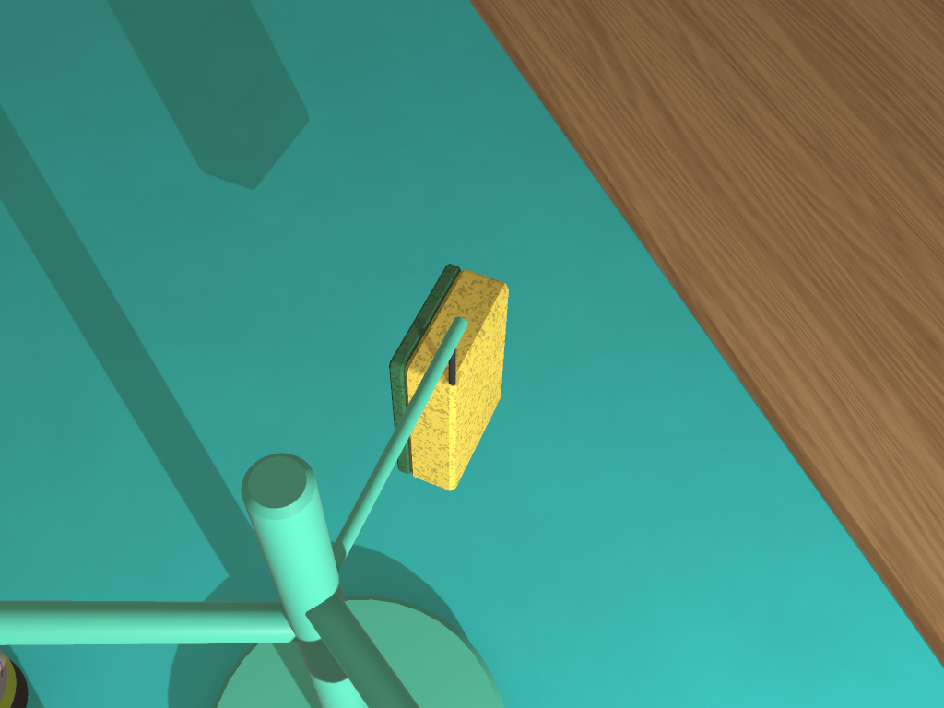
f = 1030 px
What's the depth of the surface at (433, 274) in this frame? 613 millimeters
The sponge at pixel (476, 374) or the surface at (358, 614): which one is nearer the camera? the sponge at pixel (476, 374)
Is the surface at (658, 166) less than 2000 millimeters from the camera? yes
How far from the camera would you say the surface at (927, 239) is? 1441 millimeters
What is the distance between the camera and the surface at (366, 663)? 283 millimeters
